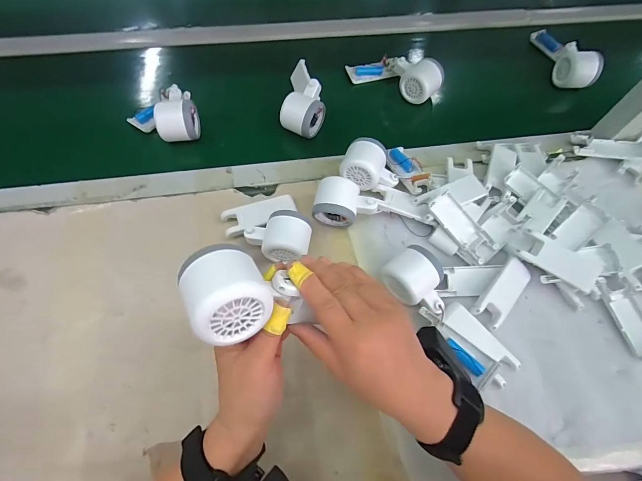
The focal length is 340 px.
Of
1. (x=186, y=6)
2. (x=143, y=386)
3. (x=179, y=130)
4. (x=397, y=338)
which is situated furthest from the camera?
(x=186, y=6)

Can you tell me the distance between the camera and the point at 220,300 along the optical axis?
222 mm

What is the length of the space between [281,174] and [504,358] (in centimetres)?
38.5

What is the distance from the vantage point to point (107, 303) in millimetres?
415

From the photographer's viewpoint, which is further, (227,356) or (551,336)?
(551,336)

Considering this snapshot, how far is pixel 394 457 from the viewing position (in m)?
0.37

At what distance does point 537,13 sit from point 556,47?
106 millimetres

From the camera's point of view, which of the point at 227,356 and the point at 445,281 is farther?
the point at 445,281

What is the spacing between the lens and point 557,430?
37.8 centimetres

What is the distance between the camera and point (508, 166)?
479 millimetres

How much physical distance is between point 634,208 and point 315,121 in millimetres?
481

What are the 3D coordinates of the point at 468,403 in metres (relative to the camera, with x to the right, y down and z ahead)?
(0.117, 0.130, 0.269)

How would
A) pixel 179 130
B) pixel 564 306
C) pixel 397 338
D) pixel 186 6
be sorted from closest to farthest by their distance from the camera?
pixel 397 338, pixel 564 306, pixel 179 130, pixel 186 6

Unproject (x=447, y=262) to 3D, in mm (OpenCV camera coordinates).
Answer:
(174, 30, 463)

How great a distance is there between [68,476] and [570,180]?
704mm

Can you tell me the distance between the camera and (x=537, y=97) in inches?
24.41

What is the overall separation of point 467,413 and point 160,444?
31.6 centimetres

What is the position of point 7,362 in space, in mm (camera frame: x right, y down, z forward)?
(-354, 138, 382)

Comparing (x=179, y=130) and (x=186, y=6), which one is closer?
(x=179, y=130)

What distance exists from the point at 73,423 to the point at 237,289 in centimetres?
29.5

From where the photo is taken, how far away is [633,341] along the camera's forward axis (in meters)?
0.41

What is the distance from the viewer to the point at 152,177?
1.633 ft

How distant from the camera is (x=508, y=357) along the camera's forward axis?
0.40 meters
